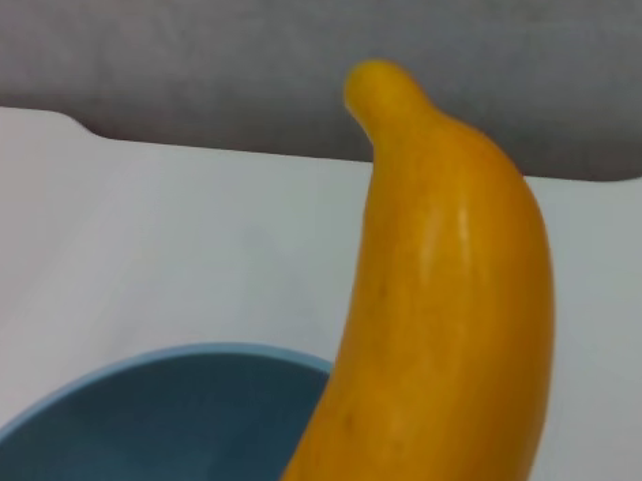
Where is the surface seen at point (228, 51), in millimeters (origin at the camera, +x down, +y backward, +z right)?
(-116, -502, -57)

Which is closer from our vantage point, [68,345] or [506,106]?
[68,345]

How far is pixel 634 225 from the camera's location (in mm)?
428

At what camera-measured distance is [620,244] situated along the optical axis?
41.9 cm

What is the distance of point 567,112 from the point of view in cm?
46.7

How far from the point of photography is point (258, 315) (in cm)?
40.9

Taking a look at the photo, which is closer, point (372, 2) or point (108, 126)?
point (372, 2)

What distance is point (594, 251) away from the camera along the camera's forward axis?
1.371 ft

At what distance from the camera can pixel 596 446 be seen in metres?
0.34

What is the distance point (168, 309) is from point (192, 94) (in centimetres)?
17.5

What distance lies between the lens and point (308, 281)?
42.3cm

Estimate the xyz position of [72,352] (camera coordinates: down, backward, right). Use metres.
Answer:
(0.054, -0.405, -0.121)

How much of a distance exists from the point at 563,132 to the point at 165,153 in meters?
0.24

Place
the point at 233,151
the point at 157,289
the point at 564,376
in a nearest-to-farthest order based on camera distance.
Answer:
the point at 564,376 → the point at 157,289 → the point at 233,151

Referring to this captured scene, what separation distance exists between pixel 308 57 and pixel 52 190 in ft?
0.58

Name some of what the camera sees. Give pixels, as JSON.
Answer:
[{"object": "banana", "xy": [445, 350]}, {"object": "bowl", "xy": [105, 446]}]

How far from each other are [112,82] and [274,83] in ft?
0.38

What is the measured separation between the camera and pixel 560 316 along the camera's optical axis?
1.276ft
